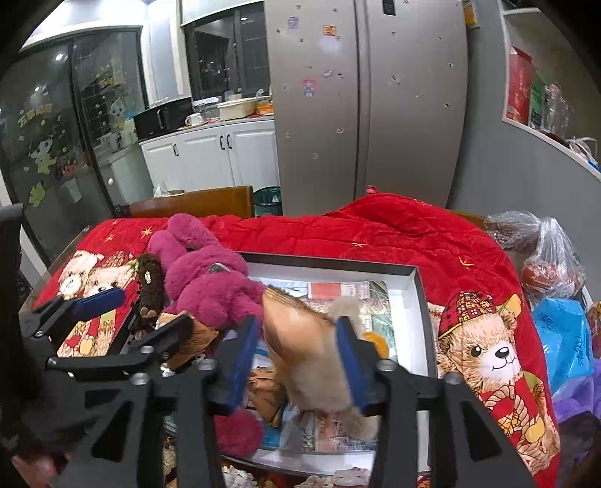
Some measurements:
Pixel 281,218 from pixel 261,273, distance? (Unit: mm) Best guess: 147 mm.
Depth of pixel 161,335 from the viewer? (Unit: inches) It's 4.5 in away.
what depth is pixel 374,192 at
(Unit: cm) The depth is 36.1 cm.
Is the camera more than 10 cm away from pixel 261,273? Yes.
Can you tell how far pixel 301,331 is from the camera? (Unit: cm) 11.0 cm or so.
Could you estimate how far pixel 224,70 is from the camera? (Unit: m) I'd say 1.415 m.
